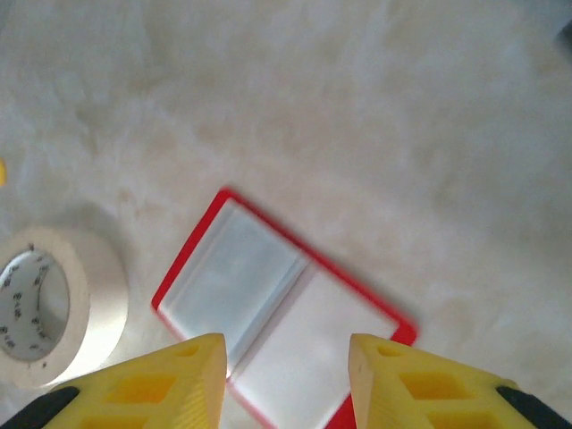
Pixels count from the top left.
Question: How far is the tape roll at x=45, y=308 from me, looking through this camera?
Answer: The camera is 0.291 metres from the tape roll at x=45, y=308.

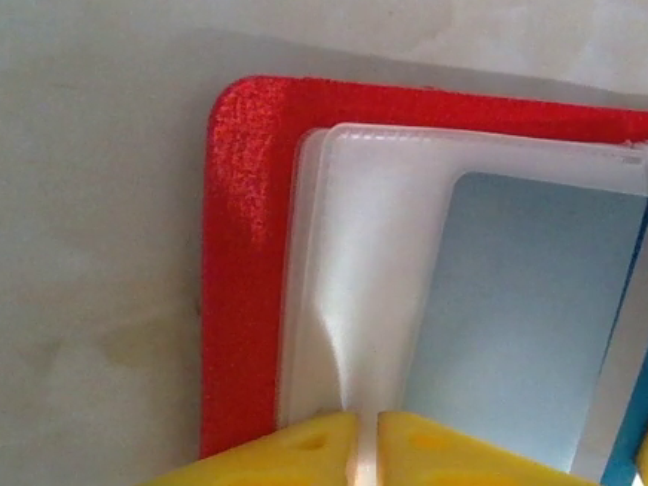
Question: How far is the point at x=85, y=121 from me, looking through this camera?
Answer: The camera is 0.066 metres from the point at x=85, y=121.

